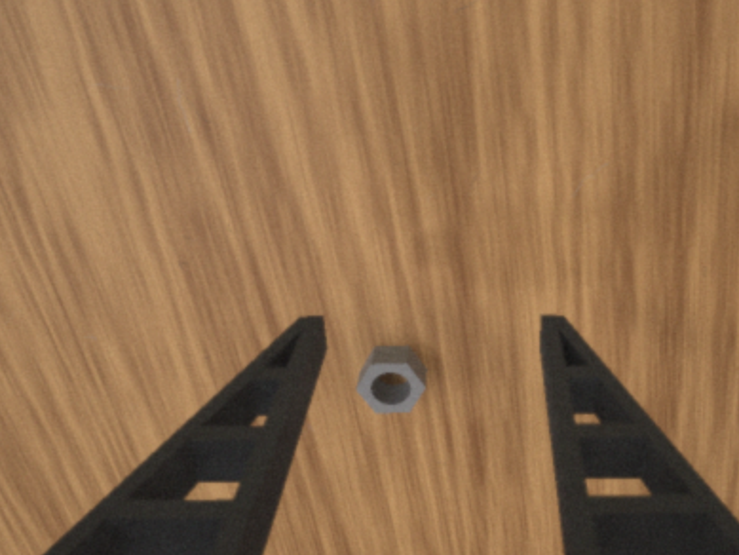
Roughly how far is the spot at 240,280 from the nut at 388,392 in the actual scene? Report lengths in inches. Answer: Roughly 2.0 inches in a straight line.
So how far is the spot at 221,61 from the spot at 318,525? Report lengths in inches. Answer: Around 5.6 inches, point to point.
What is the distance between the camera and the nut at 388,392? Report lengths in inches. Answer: Approximately 7.8 inches.
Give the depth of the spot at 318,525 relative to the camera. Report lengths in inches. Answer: Depth: 9.0 inches.
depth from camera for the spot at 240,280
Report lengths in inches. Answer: 7.4 inches from the camera.
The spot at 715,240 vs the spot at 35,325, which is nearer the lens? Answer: Closer: the spot at 715,240
